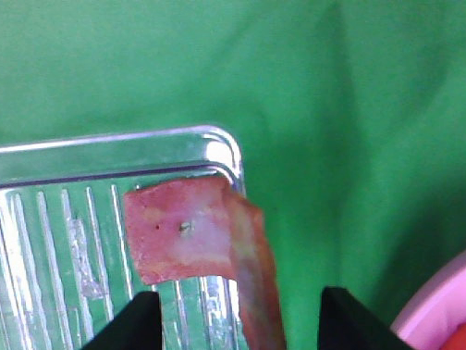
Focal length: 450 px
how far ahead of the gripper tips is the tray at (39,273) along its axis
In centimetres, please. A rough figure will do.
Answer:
8
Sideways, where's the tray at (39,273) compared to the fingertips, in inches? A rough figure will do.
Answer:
left: 3
